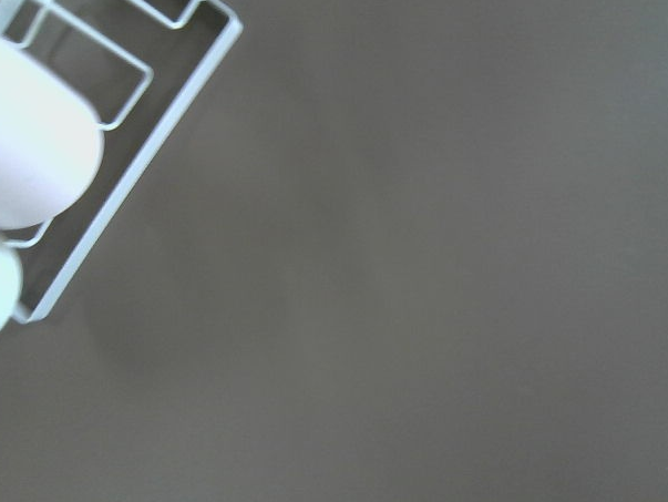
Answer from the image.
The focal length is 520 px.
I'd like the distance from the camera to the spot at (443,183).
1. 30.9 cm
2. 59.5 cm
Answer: 1
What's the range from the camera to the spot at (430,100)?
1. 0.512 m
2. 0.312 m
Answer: 2
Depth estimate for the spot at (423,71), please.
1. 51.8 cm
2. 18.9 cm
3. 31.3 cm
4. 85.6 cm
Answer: 3
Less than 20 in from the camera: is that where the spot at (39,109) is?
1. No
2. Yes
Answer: 2
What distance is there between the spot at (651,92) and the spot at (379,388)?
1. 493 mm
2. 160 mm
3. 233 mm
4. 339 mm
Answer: 3
